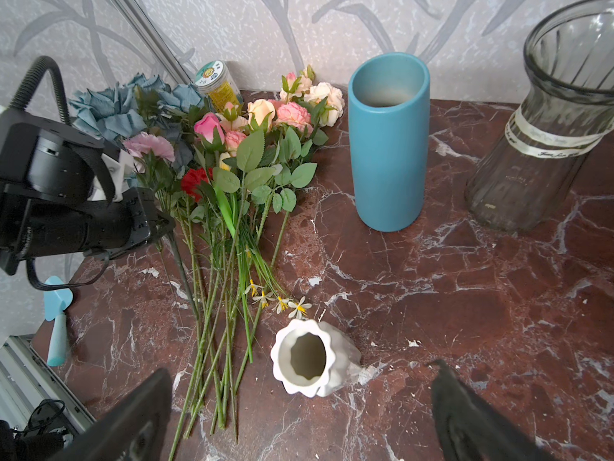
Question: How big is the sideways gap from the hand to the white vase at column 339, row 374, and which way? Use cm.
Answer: Estimate: 3.0 centimetres to the right.

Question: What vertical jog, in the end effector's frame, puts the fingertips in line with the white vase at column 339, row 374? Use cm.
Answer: It's 9.6 centimetres down.

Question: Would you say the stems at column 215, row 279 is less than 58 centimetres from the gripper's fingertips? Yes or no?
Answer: yes

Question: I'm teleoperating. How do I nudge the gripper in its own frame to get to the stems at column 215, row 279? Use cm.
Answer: You'd move 15.8 centimetres to the left, 19.4 centimetres down and 32.3 centimetres forward.

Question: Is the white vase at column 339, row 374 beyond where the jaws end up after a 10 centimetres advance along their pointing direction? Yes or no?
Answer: no

